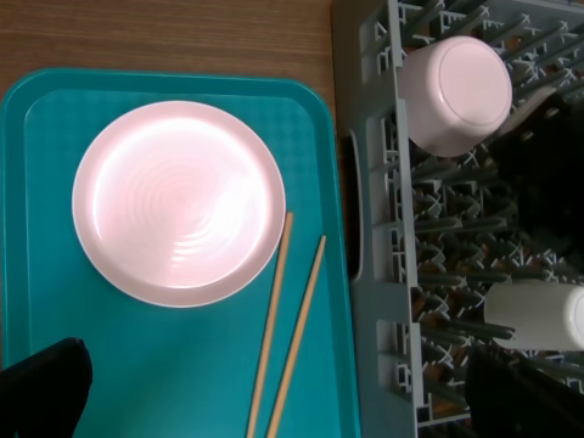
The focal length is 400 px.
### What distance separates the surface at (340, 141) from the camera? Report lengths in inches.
Roughly 16.7 in.

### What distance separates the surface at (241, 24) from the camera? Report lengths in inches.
Roughly 16.2 in.

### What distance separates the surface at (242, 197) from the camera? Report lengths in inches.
Roughly 15.2 in.

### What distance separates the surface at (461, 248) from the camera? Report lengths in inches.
Roughly 17.5 in.

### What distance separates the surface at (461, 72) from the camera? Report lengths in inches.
Roughly 14.6 in.

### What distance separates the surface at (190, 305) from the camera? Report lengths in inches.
Roughly 13.5 in.

